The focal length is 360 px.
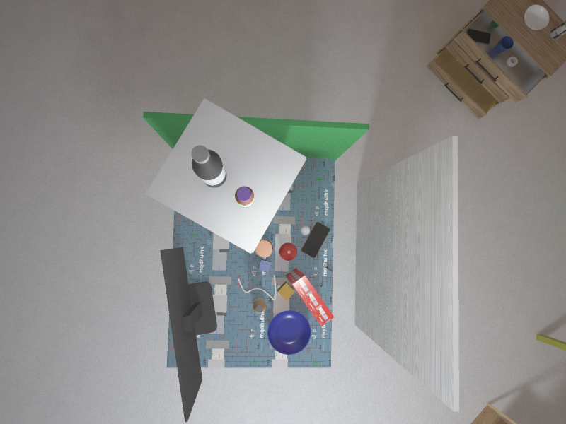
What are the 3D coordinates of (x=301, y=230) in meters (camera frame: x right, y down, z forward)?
(0.080, 0.083, 1.598)

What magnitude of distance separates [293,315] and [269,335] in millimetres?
133

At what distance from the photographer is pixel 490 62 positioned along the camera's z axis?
2108mm

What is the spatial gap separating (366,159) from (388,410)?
1.720 m

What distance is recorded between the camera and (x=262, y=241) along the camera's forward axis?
1.493m

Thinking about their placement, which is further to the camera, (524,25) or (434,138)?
(434,138)

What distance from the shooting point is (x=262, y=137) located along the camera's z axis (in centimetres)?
88.3

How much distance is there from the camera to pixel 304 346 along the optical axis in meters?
1.560

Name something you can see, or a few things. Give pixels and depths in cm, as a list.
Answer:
- bowl (289, 332): 158.8 cm
- phone (315, 239): 162.1 cm
- jar (264, 248): 149.1 cm
- block (286, 290): 155.0 cm

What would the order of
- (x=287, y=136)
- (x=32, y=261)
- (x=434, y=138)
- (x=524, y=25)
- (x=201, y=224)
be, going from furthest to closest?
(x=434, y=138) > (x=32, y=261) > (x=524, y=25) > (x=287, y=136) > (x=201, y=224)

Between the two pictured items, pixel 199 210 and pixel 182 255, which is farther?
pixel 182 255

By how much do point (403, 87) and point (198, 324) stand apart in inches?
83.42

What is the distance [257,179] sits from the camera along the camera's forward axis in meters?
0.876

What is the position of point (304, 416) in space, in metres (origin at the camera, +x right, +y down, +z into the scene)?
(0.143, 1.354, 2.390)

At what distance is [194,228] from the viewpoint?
62.57 inches

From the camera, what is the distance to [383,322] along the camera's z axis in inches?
75.68

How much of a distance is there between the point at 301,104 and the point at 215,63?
0.654 meters

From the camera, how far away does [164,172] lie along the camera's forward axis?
85.9 centimetres
